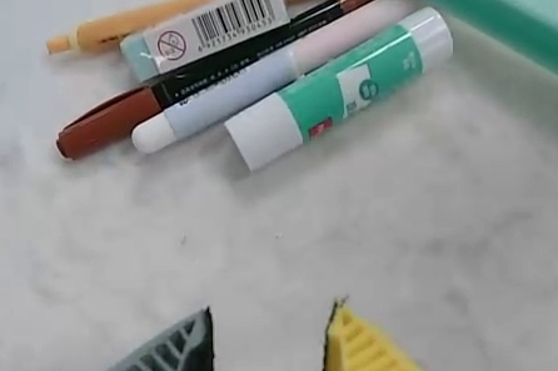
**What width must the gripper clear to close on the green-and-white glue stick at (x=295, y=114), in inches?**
0.7 in

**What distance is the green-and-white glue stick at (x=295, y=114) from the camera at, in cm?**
19.6 cm

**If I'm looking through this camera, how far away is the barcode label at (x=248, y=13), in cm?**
21.3 cm

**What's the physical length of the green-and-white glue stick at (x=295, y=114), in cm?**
8.4 cm

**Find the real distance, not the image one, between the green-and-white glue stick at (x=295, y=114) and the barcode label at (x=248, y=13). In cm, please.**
4.8 cm

